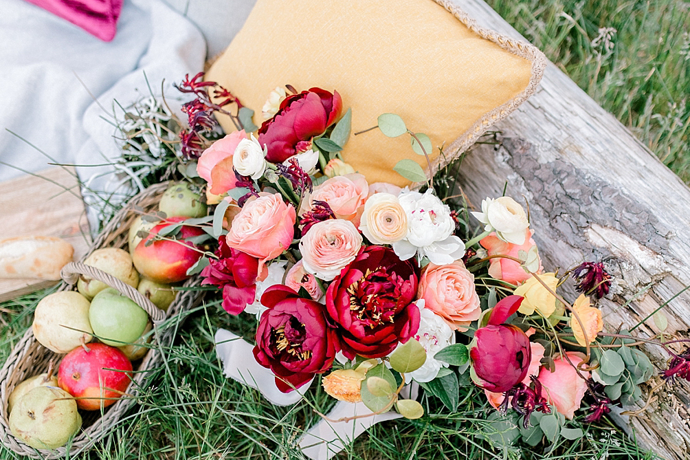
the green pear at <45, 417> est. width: 74 mm
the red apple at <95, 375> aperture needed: 82 mm
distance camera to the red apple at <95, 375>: 655 mm
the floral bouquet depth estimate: 506 mm
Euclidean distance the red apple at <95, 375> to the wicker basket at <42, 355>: 112 mm
